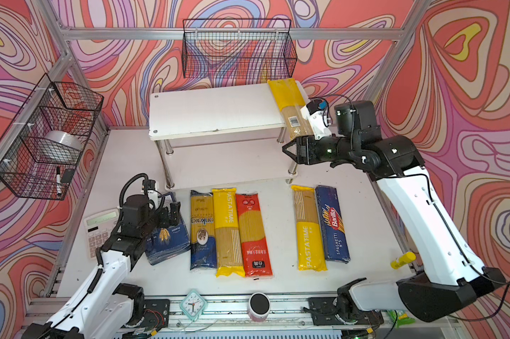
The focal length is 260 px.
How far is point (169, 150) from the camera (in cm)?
103.7
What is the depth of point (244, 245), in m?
0.862
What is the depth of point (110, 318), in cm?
55.6
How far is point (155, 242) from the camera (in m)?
0.820
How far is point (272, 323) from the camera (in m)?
0.736
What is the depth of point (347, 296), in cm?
66.3
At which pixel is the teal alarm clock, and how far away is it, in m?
(193, 305), 0.743 m
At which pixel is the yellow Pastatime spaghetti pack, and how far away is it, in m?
(228, 253), 0.836 m
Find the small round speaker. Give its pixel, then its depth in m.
(259, 303), 0.721 m
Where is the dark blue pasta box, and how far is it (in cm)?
(168, 241), 82.0 cm
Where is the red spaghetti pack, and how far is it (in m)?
(257, 263), 0.817 m
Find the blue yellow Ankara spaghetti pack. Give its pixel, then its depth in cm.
(202, 242), 86.0 cm
